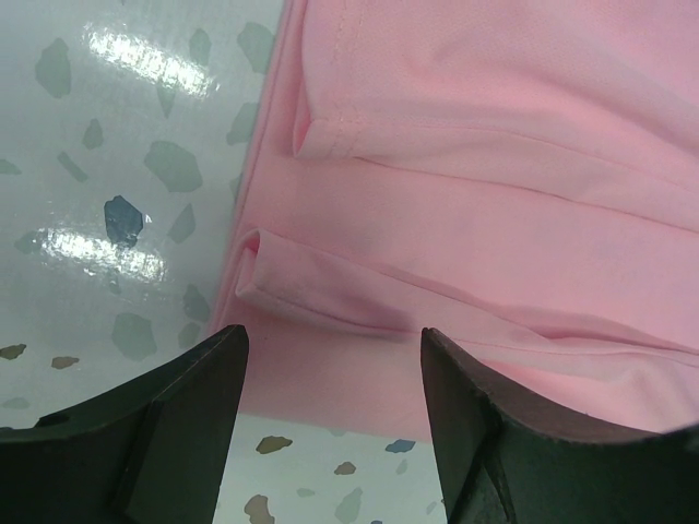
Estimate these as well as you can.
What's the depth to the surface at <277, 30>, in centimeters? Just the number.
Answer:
14.4
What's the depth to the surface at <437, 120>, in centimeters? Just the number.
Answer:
16.6
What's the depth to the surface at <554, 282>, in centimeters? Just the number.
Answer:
20.1
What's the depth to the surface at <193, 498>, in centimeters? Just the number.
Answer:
9.8
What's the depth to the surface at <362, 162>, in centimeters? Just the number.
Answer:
16.4
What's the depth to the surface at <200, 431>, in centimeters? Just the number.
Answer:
10.2
